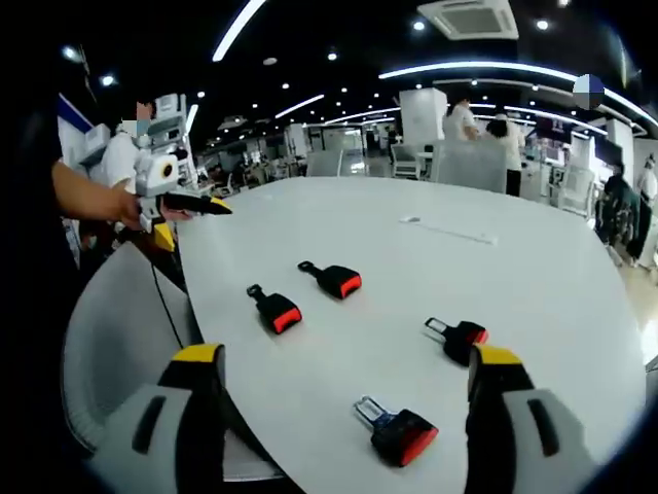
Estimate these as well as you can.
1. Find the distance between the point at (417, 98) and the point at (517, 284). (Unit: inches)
It's about 209.8 inches.
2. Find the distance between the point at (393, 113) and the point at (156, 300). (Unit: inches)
It's about 263.8 inches.
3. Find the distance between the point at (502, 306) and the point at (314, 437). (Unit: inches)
It's about 12.9 inches.
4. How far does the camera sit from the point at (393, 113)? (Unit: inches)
205.5 inches from the camera.
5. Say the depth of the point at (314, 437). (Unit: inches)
6.2 inches, roughly.
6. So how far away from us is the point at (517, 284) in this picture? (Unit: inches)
The point at (517, 284) sits about 11.8 inches away.
